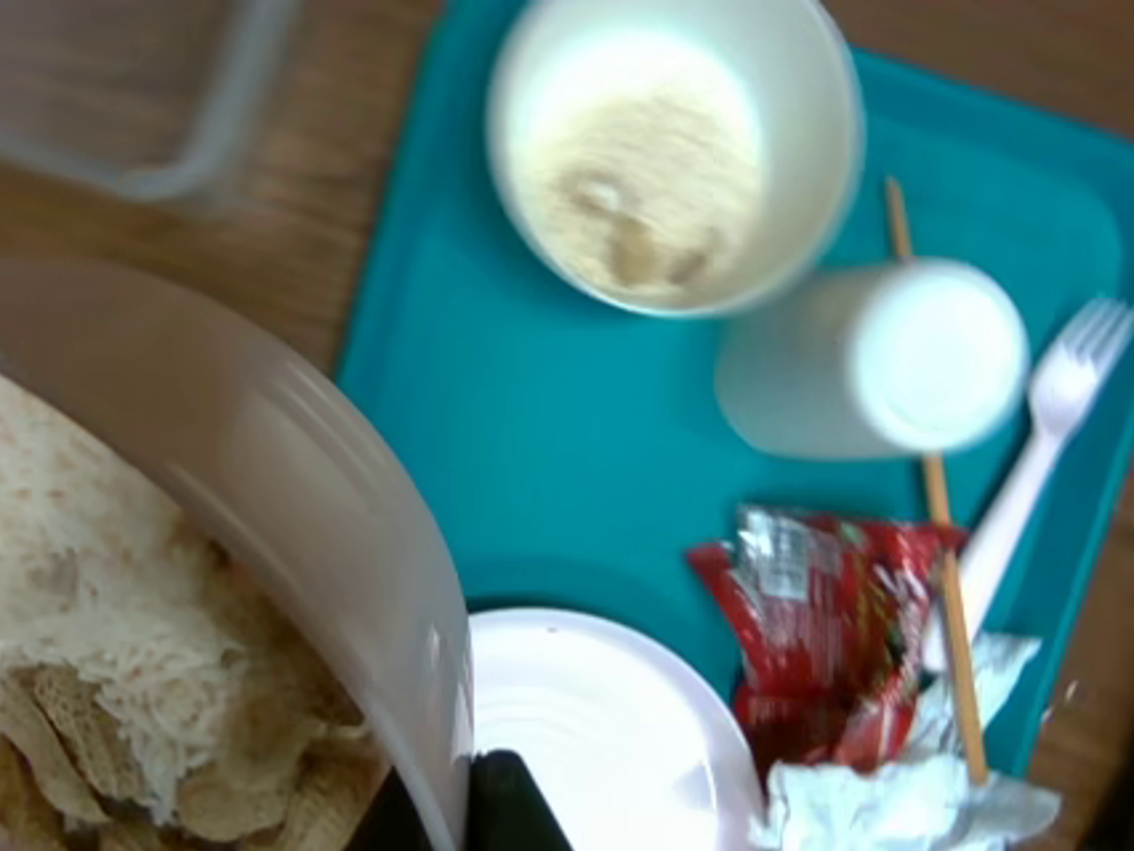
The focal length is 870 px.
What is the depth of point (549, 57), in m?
0.30
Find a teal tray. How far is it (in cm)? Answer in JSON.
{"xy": [531, 394], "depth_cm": 32.6}
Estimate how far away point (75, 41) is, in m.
0.30
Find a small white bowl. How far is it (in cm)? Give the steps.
Position in the image: (584, 41)
Edge pixels: (491, 158), (861, 158)
Size in the image = 861 - 491 = 370 px
Physical size ≈ 12.0 cm
Distance from the camera = focal length * physical size / size in the image = 870 * 12.0 / 370 = 28.2 cm
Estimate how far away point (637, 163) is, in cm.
30.8
